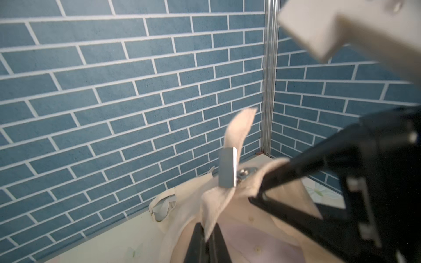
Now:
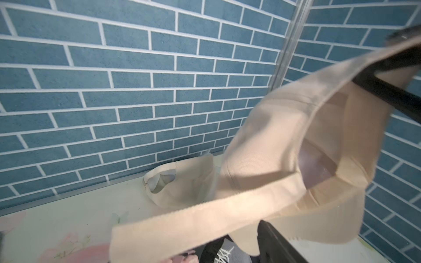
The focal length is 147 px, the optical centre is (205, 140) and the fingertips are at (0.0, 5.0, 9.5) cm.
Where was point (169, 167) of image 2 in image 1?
[168, 193]
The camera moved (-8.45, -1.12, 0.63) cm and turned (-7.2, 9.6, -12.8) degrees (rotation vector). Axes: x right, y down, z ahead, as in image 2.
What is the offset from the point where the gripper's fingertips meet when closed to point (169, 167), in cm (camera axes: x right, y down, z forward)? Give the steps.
Same point in image 1: (168, 193)
Lens distortion: small
With the camera's turn undone = (168, 193) rotated by (7.2, -9.6, 12.8) degrees = (133, 163)
Shift in x = 133 - 169 = -36 px
Pixels from centre = 133 - 205 = -72 px
Depth = (focal length × move right - pixels from centre × move ahead) / shift = (147 × (-8.45) - (-72) × 0.63) / (-36) = (-1242.15 - (-45.36)) / (-36) = -1196.79 / (-36) = 33.2 cm
Right of the camera ≈ -8.2 cm
Down from the camera ≈ 5.6 cm
Offset = (right, down, depth) - fingertips = (-8.2, 5.6, 33.2) - (0.0, 5.0, 9.5) = (-8.2, 0.6, 23.7) cm
If I closed now, would that point be between the fingertips? no
